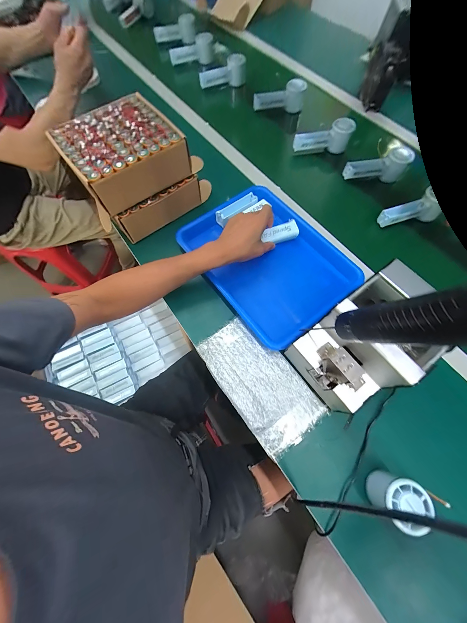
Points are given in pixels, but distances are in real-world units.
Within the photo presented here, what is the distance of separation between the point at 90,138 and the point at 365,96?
2.492 ft

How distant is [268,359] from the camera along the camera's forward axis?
0.412 metres

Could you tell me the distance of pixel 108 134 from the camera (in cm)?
41.0

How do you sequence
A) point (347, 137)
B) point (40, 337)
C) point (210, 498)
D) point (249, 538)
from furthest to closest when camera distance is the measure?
point (249, 538), point (347, 137), point (210, 498), point (40, 337)

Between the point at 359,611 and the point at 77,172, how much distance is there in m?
1.052

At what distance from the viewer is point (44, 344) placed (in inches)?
10.93

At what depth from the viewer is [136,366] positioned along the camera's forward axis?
79.4 centimetres

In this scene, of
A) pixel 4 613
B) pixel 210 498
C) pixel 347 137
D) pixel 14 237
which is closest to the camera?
pixel 4 613

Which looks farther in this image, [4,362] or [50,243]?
[50,243]

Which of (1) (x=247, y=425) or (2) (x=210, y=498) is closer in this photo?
(1) (x=247, y=425)

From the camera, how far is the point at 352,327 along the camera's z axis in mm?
213

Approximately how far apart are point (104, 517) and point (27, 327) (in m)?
0.219

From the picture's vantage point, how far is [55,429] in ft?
0.736

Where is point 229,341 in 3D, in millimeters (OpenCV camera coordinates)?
(-8, 56, 425)

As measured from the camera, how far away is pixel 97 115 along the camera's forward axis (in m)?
0.431

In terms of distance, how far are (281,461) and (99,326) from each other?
0.740 meters

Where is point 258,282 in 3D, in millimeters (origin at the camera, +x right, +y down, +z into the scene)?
(55, -65, 497)

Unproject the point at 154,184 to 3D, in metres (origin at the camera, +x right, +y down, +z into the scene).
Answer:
(-0.158, -0.253, 0.451)

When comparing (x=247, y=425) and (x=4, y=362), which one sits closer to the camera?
(x=4, y=362)

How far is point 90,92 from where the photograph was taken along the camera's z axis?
0.731 meters

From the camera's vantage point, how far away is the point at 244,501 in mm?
506

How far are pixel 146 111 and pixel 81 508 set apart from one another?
607mm

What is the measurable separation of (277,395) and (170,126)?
0.531 metres
